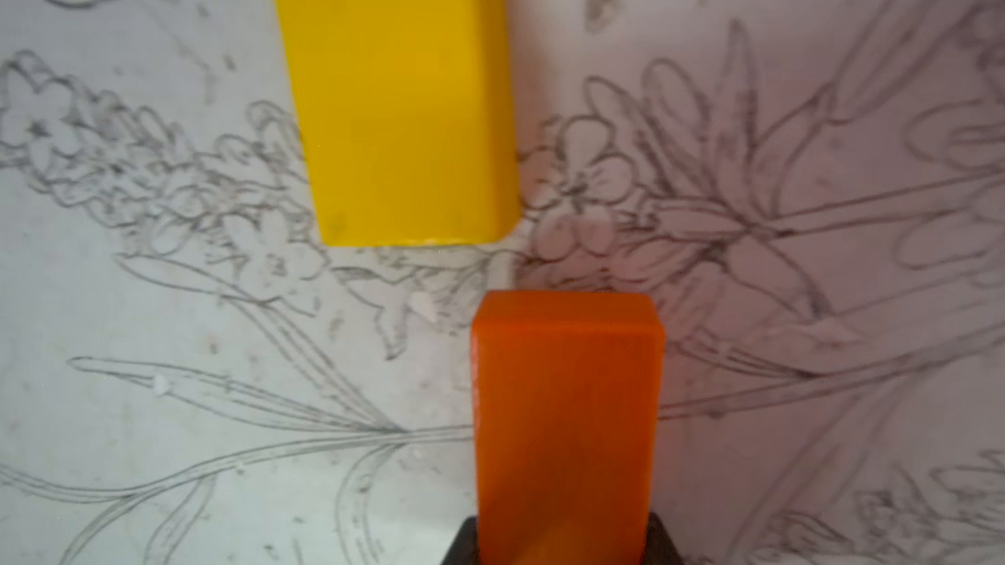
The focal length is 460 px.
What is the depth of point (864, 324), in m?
0.08
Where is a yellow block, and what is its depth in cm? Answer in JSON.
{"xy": [397, 63], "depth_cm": 7.0}
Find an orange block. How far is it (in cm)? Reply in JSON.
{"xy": [565, 420], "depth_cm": 7.3}
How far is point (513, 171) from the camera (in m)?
0.08
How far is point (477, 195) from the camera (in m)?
0.07
